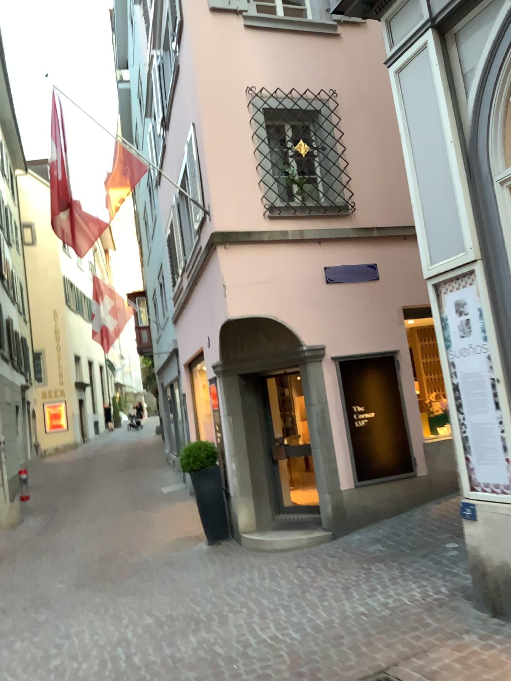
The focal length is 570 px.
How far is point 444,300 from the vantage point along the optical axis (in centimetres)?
409

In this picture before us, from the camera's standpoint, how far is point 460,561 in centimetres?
475

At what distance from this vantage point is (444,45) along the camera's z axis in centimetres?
401

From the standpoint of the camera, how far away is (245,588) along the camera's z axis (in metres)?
4.97

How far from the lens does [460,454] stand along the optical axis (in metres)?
4.04

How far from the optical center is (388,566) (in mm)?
4938

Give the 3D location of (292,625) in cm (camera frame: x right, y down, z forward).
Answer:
(27, 207, 404)

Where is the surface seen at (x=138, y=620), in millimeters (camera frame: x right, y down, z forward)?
(-937, 2318, 4617)

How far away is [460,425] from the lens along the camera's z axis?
4000 millimetres

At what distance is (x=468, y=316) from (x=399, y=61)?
6.67ft

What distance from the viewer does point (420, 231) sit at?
4.19m

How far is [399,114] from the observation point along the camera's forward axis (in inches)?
173

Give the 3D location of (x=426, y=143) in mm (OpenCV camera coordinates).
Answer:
(1241, -1372, 4133)

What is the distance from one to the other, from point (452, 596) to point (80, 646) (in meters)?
2.80
